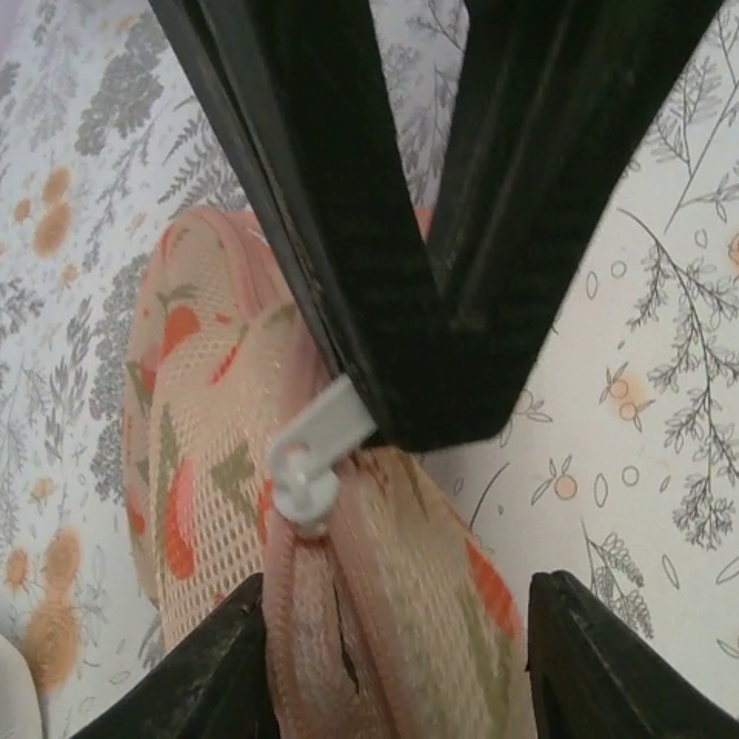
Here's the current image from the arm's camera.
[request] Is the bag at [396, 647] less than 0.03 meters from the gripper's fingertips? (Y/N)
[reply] Y
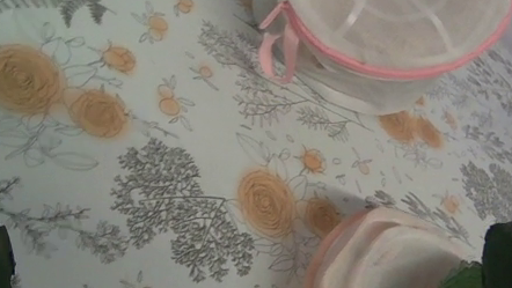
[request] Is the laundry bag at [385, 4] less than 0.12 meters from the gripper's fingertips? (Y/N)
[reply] N
